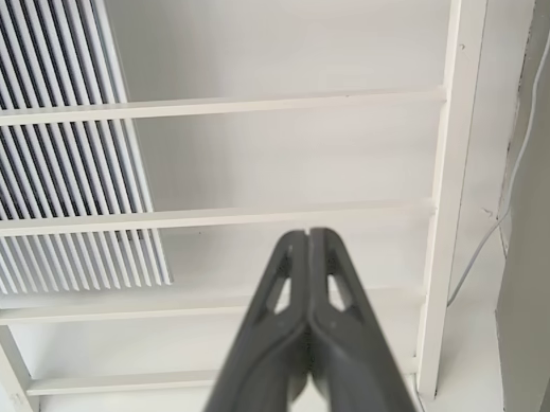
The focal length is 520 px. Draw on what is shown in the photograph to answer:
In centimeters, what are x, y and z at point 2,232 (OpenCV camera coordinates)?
(-48.3, 4.8, 93.4)

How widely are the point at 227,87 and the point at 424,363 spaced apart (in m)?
0.675

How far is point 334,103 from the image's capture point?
29.57 inches

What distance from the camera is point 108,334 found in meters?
1.138

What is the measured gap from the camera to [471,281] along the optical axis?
43.79 inches

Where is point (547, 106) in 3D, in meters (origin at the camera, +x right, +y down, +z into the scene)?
(0.445, -0.163, 0.835)

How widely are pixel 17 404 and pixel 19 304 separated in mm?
206

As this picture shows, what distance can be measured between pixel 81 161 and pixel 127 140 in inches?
3.75

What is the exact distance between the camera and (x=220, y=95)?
3.364 ft

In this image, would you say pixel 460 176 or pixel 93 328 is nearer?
pixel 460 176

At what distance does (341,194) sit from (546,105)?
44.4 cm

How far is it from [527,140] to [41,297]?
992 millimetres

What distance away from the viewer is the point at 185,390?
3.683 ft

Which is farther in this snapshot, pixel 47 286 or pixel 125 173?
pixel 47 286

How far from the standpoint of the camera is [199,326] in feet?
3.716

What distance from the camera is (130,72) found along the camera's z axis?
1001 millimetres

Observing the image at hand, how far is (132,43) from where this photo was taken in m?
0.977

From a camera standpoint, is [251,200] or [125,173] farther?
[251,200]

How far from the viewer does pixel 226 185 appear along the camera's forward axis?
3.701 ft

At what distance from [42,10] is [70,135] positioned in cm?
19.6

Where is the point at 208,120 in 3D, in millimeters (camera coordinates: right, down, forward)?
(-134, -171, 1050)
